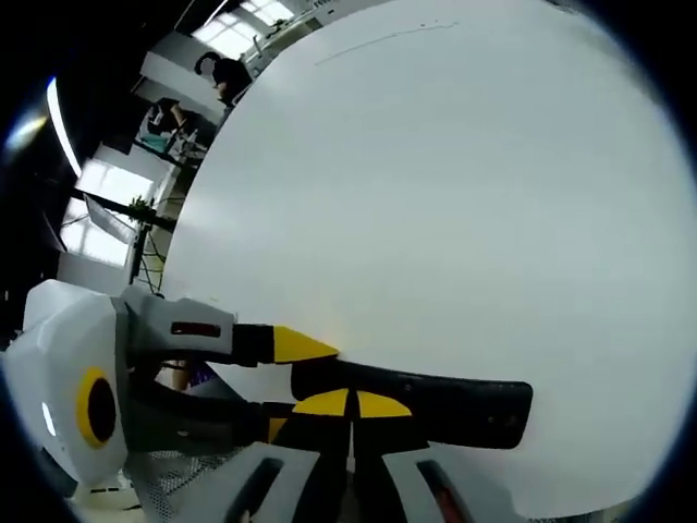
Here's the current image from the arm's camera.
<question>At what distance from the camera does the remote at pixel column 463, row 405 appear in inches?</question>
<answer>Seen from the camera, the remote at pixel column 463, row 405 lies at a depth of 3.8 in.</answer>
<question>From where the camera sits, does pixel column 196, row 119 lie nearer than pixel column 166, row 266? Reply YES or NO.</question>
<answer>NO</answer>
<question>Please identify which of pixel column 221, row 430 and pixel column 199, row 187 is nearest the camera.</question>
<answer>Between pixel column 221, row 430 and pixel column 199, row 187, the one that comes first in depth is pixel column 221, row 430.</answer>
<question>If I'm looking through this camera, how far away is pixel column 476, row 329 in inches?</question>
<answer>From the lens, pixel column 476, row 329 is about 4.3 in away.</answer>
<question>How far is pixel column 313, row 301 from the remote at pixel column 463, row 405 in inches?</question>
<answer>The distance of pixel column 313, row 301 from the remote at pixel column 463, row 405 is about 5.0 in.</answer>
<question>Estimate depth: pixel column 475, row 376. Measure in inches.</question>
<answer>The distance from the camera to pixel column 475, row 376 is 4.1 in.</answer>
